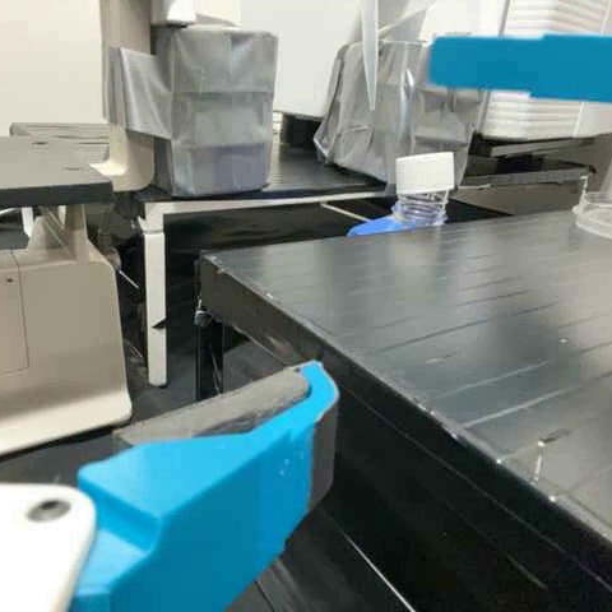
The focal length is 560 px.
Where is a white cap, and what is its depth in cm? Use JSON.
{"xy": [426, 172], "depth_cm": 38.1}
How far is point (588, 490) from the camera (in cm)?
14.2
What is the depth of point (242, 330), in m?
0.27
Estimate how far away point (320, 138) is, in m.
0.57
